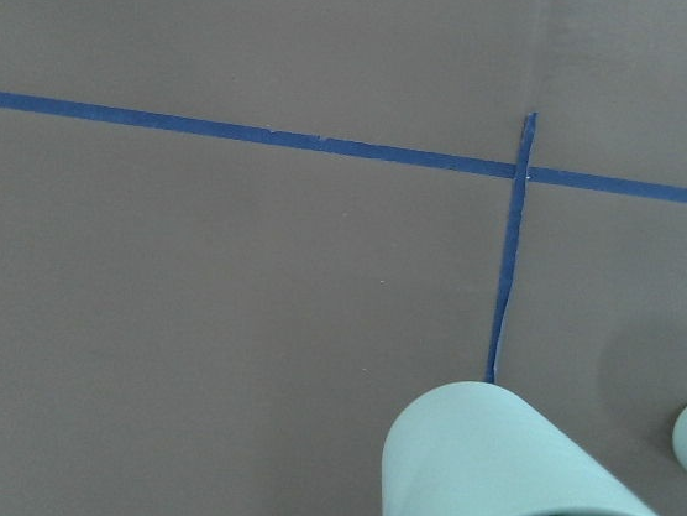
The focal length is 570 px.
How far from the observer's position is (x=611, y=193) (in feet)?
1.244

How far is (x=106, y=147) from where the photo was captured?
0.367 m

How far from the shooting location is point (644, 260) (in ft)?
1.251

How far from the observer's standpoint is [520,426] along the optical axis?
17.1 centimetres

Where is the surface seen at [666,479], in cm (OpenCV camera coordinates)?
(22.0, 15.1, 38.5)

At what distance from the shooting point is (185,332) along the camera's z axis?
372mm

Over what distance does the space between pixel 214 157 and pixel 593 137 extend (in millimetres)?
248

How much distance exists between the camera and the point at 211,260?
371 millimetres

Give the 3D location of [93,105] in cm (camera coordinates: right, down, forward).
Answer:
(-15.8, -9.6, 36.6)

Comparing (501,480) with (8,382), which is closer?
(501,480)

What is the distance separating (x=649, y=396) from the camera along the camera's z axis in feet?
1.258

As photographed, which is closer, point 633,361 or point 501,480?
point 501,480

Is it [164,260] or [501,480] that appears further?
[164,260]

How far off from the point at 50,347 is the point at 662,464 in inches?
16.28

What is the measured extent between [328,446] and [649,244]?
0.253 metres

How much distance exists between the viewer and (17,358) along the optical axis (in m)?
0.368

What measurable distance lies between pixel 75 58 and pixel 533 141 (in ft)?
0.976

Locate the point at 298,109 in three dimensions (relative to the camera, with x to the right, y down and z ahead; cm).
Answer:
(-2.9, -9.6, 37.1)

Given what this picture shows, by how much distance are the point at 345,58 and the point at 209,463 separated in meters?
0.277

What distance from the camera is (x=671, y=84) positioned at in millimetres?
378

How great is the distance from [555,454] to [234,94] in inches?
11.61
